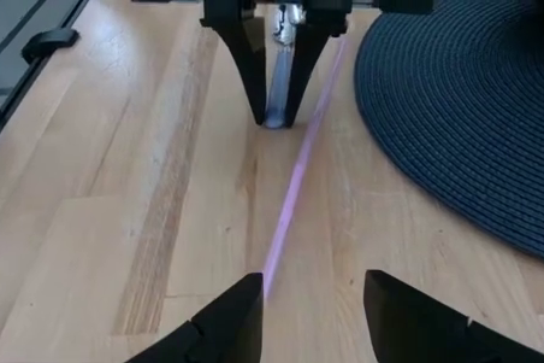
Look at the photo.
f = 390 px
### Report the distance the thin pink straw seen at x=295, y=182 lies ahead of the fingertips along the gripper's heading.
0.151 metres

